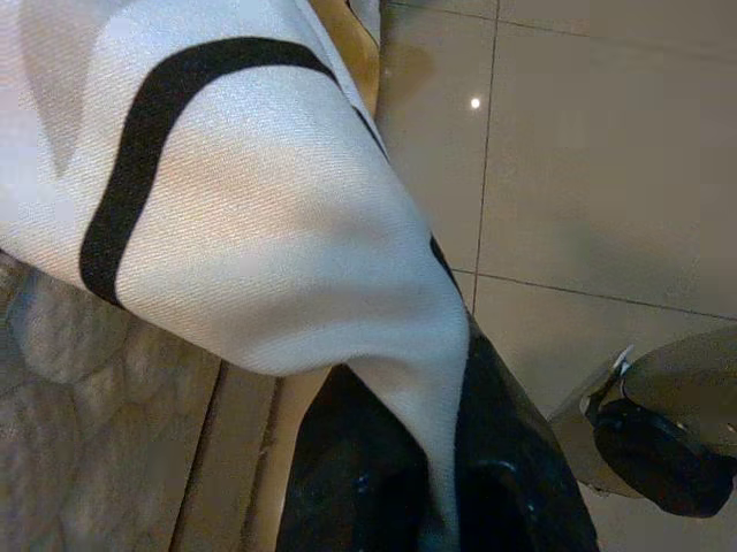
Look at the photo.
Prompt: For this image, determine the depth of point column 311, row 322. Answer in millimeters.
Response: 61mm.

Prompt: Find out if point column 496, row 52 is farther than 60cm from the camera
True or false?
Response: True.

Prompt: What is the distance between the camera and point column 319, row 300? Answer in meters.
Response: 0.060m.

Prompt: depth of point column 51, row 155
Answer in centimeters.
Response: 6.2cm.

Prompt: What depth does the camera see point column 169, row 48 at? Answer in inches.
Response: 2.3in.

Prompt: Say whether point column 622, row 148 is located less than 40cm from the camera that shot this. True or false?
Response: False.

